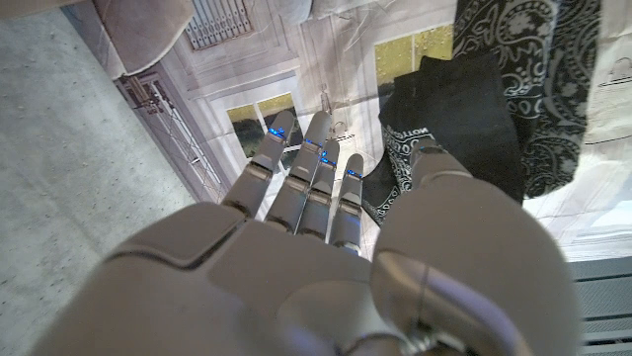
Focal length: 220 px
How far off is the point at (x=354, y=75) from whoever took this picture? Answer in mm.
462mm or so.
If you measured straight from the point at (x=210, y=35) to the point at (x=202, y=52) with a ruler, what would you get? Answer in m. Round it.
Just about 0.04m.
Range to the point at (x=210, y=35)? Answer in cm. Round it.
44cm.
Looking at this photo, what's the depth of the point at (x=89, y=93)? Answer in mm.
Depth: 512mm.
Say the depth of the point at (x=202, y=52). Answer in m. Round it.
That's 0.46m.
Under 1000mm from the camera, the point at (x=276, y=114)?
Yes.
